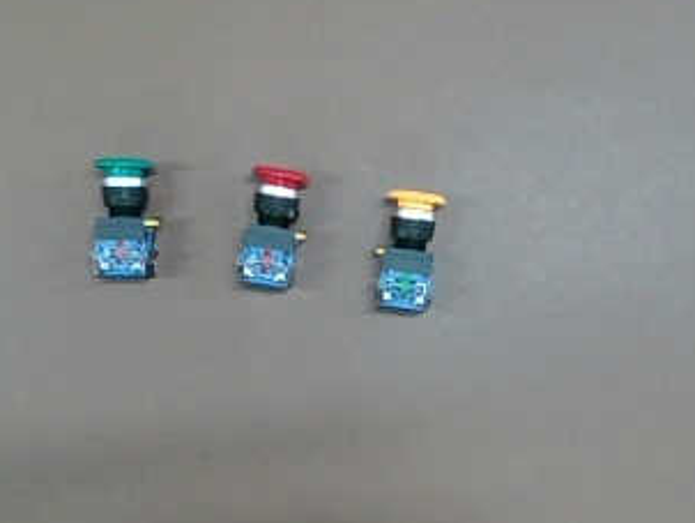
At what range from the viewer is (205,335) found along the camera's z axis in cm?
61.5

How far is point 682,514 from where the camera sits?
585 millimetres

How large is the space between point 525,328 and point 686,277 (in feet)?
0.375

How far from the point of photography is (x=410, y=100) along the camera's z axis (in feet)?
2.004

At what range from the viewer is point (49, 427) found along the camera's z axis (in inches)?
24.44

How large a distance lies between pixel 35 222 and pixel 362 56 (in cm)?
24.9

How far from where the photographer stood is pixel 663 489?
0.587 m

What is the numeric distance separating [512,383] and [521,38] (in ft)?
0.759

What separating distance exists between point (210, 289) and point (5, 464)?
0.621ft

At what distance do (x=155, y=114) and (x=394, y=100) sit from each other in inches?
6.37

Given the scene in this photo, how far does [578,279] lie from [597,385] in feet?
0.241

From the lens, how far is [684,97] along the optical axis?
0.597 m

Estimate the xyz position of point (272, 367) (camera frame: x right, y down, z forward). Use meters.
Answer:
(-0.050, 0.073, 0.611)

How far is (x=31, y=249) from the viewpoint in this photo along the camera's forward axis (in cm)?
62.7

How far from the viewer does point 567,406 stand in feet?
1.951

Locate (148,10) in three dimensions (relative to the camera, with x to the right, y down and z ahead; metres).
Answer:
(-0.132, -0.166, 0.627)

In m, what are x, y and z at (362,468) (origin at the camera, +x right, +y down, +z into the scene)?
(0.011, 0.143, 0.604)

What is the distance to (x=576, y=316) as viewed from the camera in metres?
0.597
